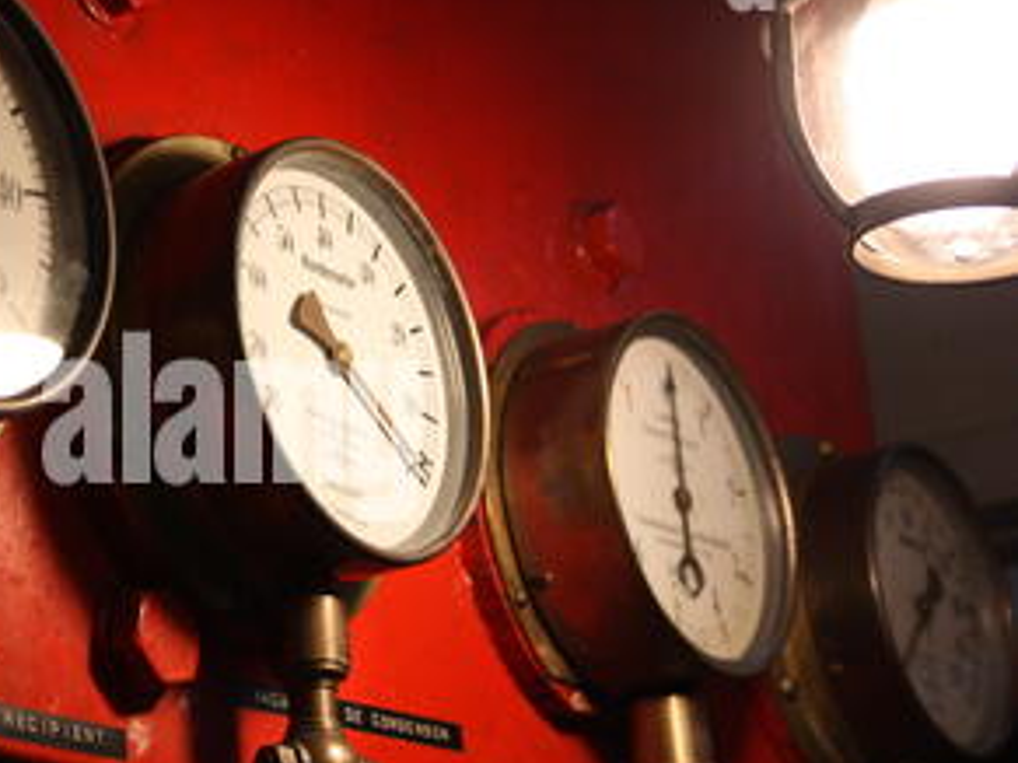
Estimate depth: the black gauge needle at (683, 495). [m] Round it.
1.5
So how long's the black gauge needle at (683, 495), in m? Round it.
0.1
